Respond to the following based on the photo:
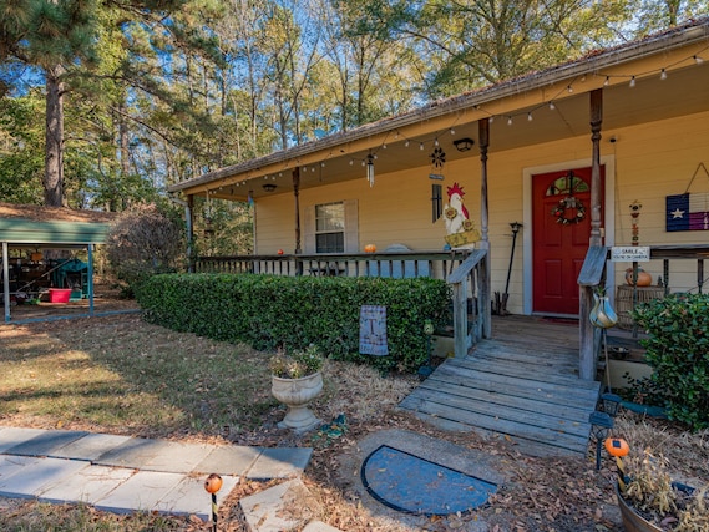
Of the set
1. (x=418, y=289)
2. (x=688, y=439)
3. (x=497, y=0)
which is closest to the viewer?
(x=688, y=439)

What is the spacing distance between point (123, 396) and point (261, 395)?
1451 millimetres

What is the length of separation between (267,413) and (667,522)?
2.85m

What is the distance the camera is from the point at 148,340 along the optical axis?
6.39 m

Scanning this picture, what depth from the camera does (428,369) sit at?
4.05 metres

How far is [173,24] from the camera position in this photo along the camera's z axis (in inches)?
464

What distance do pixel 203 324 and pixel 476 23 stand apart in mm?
11010

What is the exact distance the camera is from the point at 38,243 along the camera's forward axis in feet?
32.0

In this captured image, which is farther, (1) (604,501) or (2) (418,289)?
(2) (418,289)

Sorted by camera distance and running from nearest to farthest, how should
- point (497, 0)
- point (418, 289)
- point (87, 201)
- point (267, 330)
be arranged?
point (418, 289)
point (267, 330)
point (497, 0)
point (87, 201)

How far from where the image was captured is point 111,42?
40.7 ft

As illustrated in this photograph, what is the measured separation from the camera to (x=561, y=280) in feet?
18.2

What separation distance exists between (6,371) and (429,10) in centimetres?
1249

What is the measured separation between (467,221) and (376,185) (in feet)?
8.59

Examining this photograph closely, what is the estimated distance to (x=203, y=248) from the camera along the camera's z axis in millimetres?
10976

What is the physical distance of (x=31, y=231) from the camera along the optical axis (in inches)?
358

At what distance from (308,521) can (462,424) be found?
1535 millimetres

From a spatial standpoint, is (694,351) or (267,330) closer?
(694,351)

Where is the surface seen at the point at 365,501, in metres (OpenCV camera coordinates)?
(0.07, 1.41, 2.24)

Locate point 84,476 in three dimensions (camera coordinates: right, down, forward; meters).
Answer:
(-1.82, 1.42, 2.54)

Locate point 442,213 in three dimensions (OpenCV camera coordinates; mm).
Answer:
(1464, -865, 6191)

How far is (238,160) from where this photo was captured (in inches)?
594

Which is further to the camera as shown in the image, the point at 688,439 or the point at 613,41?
the point at 613,41
